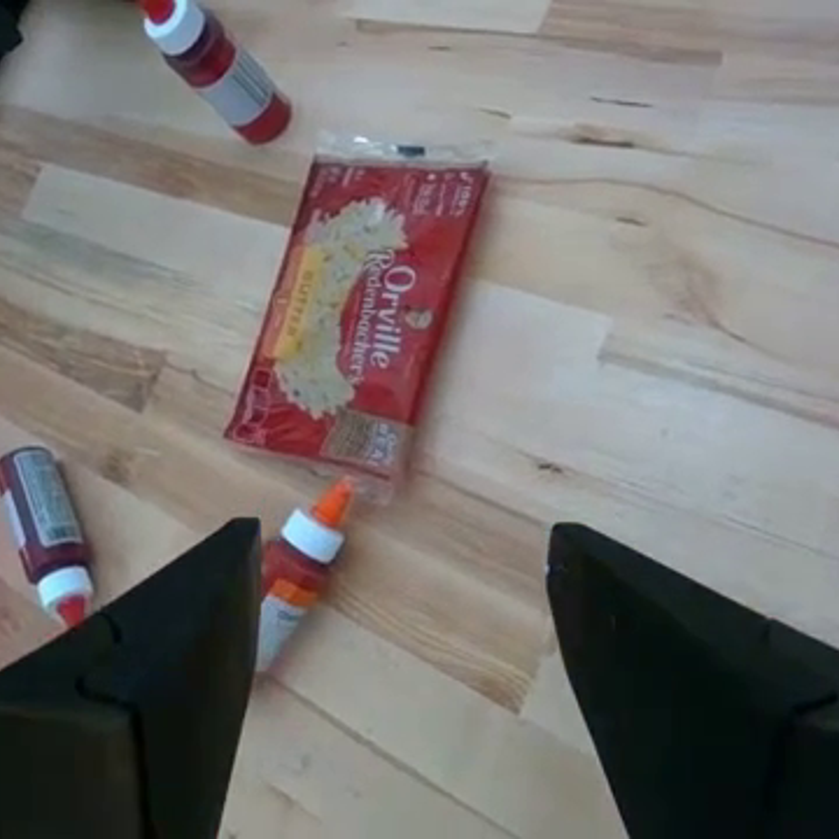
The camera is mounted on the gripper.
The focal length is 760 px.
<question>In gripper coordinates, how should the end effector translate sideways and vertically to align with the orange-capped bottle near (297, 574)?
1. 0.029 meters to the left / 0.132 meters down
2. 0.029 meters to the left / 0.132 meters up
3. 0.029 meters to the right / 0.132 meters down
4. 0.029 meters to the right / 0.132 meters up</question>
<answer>1</answer>
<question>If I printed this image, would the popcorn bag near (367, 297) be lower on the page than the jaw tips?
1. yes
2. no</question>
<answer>2</answer>
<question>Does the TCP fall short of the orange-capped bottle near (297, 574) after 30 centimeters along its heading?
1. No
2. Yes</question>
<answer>1</answer>
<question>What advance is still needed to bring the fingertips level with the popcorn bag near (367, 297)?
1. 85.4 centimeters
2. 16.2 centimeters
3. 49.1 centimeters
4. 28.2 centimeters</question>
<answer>4</answer>
